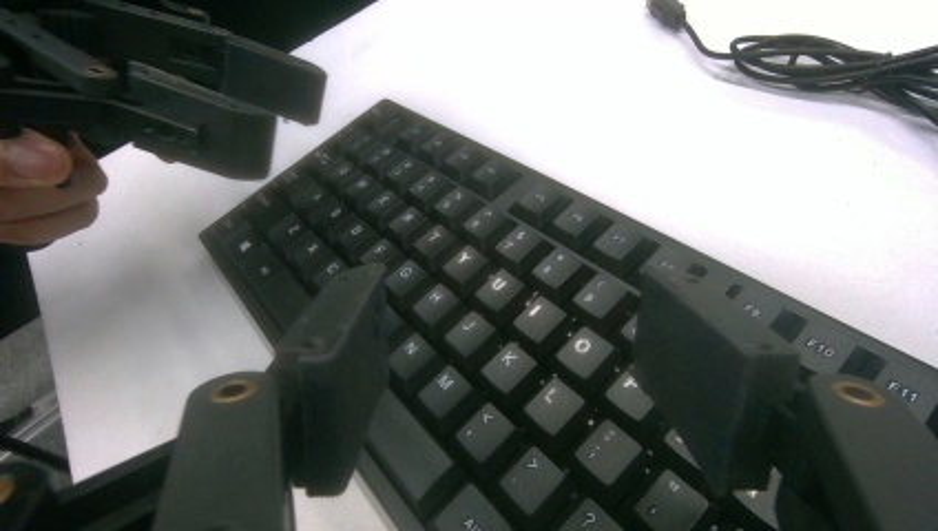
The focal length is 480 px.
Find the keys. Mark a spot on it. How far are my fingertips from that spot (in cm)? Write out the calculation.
Where the fingertips would meet: pixel (506, 293), depth: about 11.2 cm
Keys: pixel (520, 321), depth: about 15.9 cm
Ahead = object depth - fingertip depth = 15.9 - 11.2 = 4.7 cm
Right of the fingertips: about 0.9 cm
Down from the fingertips: about 1.2 cm
Distance = sqrt(ahead^2 + right^2 + down^2) = sqrt(4.7^2 + 0.9^2 + 1.2^2) = 4.9 cm
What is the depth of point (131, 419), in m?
0.200
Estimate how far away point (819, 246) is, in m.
0.174
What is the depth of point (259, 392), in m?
0.063
